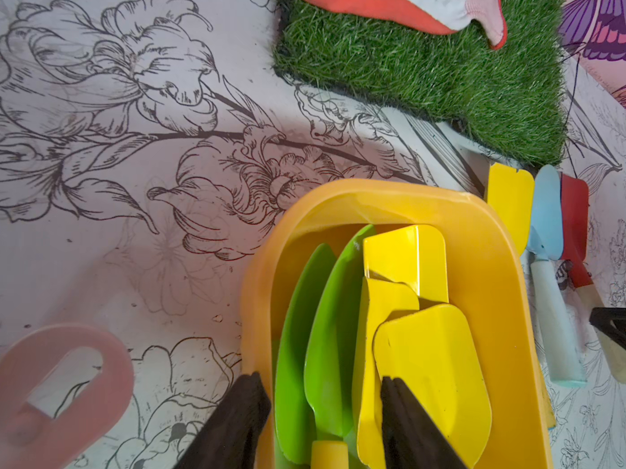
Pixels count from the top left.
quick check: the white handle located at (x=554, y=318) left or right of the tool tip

I'd say right.

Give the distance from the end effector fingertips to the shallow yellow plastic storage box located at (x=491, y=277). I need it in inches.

Roughly 5 in.

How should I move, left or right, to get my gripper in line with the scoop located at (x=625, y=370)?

I'd say right.

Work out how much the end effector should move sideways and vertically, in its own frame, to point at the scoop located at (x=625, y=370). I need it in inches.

Move 11 in right and 6 in down.

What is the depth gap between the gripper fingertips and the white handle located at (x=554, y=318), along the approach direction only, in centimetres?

It's 15 cm.

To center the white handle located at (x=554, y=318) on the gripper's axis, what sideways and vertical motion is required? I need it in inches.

You'd move 8 in right and 4 in down.

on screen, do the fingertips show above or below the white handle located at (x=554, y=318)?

The fingertips appear below the white handle located at (x=554, y=318) in the camera image.

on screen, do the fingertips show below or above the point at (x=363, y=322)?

In the image, the fingertips are below the point at (x=363, y=322).

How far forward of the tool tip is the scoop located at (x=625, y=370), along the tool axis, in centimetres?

That'd be 13 cm.

